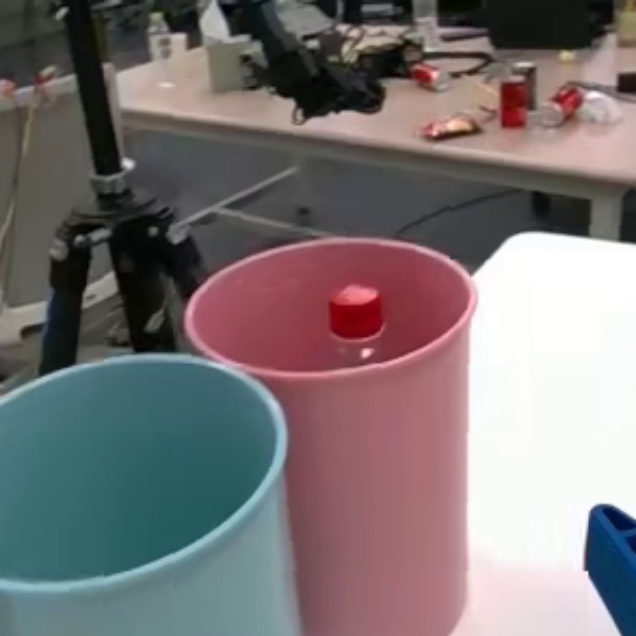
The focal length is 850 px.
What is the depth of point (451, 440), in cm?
46.6
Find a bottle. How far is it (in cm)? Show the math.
Location: (358, 321)
Opposite edges: (329, 326), (383, 326)
Size in pixels = 383 - 329 = 54 px
Actual size: about 3.2 cm
Depth = focal length * actual size / size in pixels = 850 * 3.2 / 54 = 50.4 cm
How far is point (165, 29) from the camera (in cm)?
249.7
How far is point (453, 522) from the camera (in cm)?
49.9
